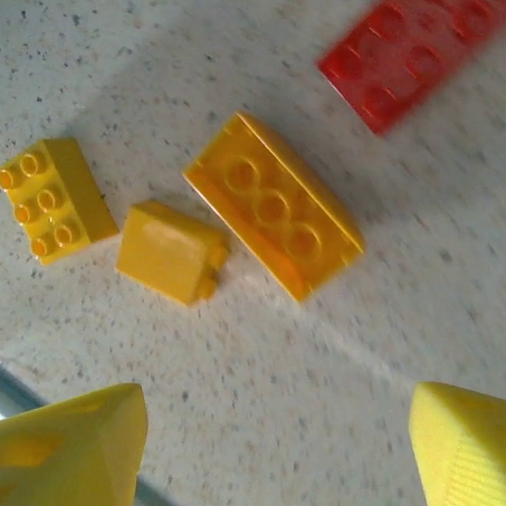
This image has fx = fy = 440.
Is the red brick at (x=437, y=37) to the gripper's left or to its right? right
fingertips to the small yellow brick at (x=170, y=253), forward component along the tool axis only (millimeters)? approx. 88 millimeters
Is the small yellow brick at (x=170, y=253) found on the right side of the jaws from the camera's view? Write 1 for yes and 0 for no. 0
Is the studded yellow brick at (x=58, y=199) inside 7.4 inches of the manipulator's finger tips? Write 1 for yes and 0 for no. 1
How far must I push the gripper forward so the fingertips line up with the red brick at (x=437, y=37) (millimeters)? approx. 70 millimeters
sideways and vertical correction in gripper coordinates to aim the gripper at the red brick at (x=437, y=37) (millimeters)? right by 46 millimeters / up by 70 millimeters
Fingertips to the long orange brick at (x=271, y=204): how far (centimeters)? approx. 7.7 centimeters
